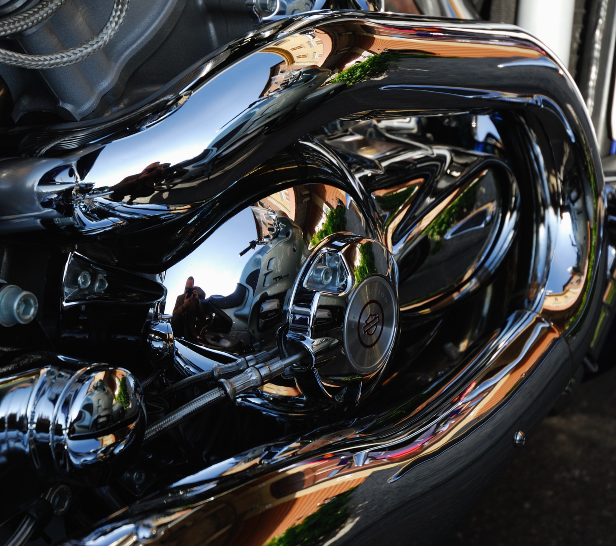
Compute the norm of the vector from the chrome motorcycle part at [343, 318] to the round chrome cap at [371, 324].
1.4in
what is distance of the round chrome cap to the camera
30.0in
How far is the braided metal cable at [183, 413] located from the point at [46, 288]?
4.8in
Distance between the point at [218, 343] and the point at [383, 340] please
5.1in
